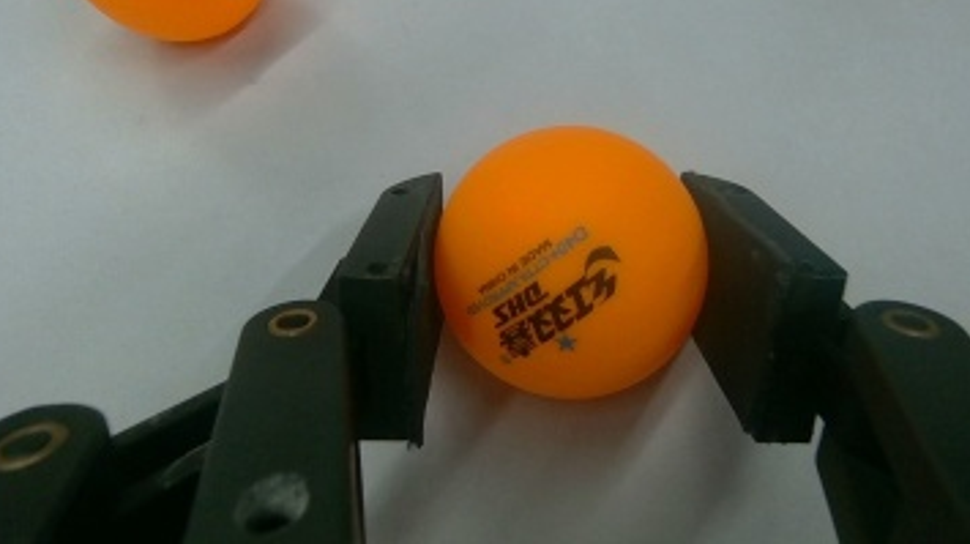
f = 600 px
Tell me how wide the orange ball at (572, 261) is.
Maybe 3.3 cm.

